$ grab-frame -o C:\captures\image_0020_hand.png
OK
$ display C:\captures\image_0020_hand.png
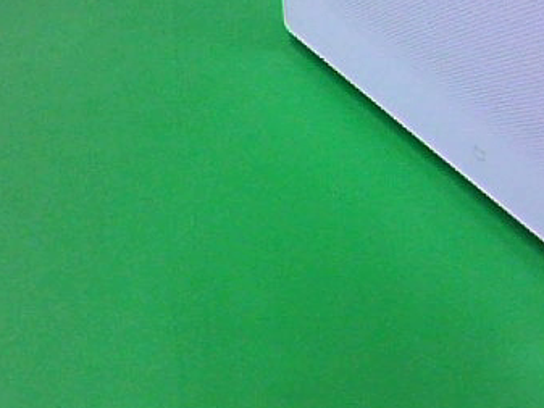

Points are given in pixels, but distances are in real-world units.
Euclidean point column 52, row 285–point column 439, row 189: 22.0 cm
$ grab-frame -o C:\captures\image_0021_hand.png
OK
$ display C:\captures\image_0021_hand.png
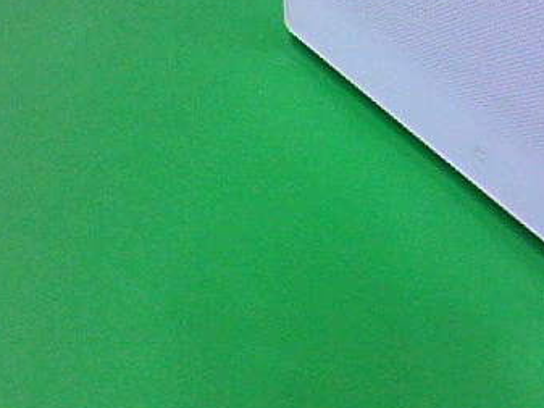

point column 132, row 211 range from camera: 46.1 cm
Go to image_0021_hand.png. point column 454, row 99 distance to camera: 41.9 cm
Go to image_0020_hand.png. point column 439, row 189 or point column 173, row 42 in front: point column 439, row 189
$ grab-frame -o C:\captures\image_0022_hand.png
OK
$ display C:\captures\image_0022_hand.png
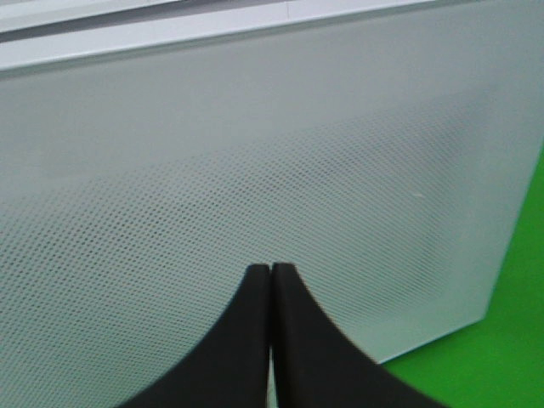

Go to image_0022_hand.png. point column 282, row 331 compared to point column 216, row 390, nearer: point column 216, row 390
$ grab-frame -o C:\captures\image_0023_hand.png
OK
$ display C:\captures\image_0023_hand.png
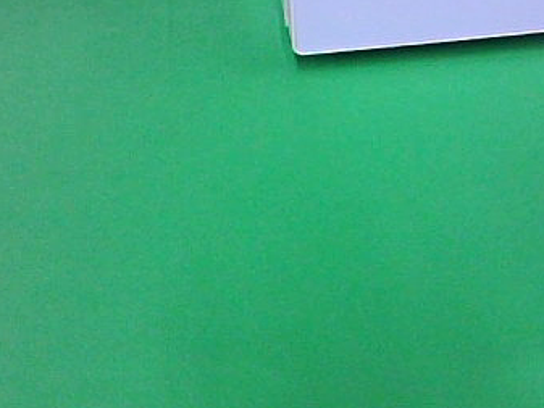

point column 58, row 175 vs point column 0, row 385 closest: point column 0, row 385
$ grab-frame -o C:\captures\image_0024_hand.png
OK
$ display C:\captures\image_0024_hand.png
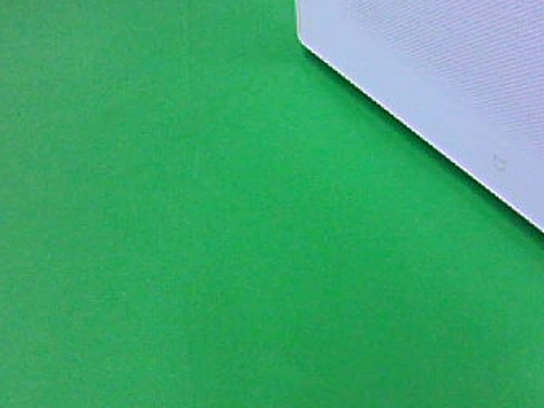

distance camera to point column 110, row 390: 40.7 cm
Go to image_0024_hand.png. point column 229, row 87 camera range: 55.4 cm
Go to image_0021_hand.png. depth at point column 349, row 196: 45.6 cm
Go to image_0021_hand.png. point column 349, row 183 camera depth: 46.1 cm
